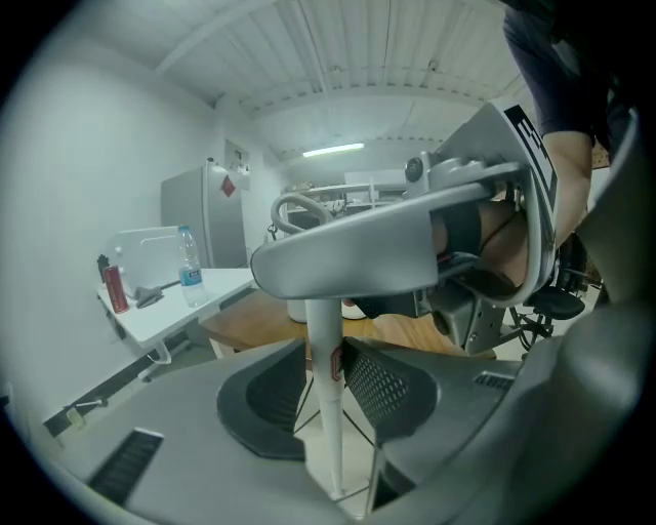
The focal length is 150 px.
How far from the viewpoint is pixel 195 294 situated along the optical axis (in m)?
0.352

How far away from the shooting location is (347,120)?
2299mm

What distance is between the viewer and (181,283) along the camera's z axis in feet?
1.088

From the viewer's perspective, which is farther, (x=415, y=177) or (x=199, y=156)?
(x=199, y=156)

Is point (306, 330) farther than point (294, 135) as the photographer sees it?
No

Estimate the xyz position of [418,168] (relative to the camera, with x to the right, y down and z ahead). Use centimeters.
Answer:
(8.2, -7.7, 10.9)

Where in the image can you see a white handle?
(322,314)

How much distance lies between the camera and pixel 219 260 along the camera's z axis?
105.4cm

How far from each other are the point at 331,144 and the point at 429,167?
4.015 metres

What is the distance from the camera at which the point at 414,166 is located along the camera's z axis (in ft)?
0.367

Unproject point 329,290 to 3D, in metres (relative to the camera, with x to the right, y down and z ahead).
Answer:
(0.003, 0.017, 0.079)

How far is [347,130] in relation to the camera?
2.634m

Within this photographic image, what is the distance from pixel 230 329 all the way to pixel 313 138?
12.422ft

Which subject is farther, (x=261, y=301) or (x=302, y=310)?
(x=261, y=301)

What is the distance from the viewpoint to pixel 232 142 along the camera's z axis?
1.554 m

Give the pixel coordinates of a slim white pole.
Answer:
(324, 410)

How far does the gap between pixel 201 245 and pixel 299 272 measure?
123.4cm

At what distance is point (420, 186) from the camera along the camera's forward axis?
111mm

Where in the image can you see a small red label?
[335,364]

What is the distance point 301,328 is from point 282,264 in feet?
0.877
